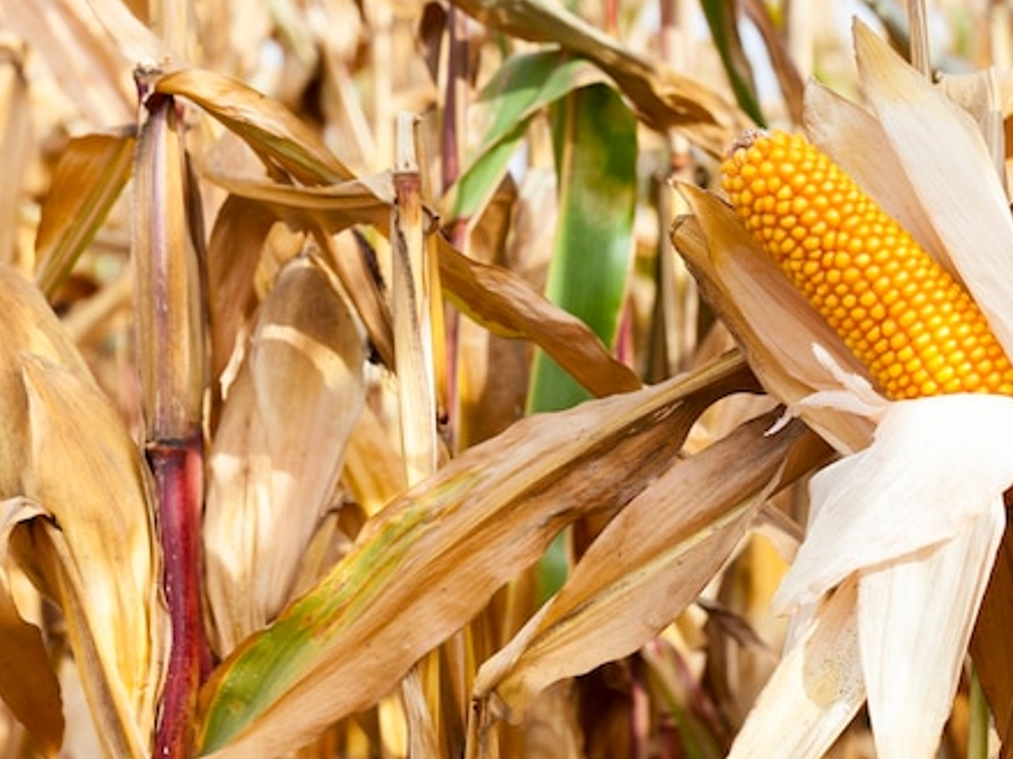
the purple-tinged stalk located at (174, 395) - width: 2.4 centimetres
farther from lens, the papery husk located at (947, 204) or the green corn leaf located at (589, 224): the green corn leaf
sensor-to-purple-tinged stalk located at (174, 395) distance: 94.5 centimetres
